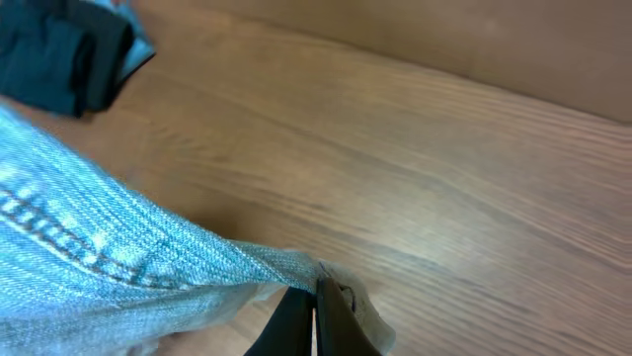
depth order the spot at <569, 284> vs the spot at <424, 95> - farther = the spot at <424, 95>
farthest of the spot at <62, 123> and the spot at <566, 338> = the spot at <62, 123>
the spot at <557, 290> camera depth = 14 inches
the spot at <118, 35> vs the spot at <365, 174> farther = the spot at <118, 35>
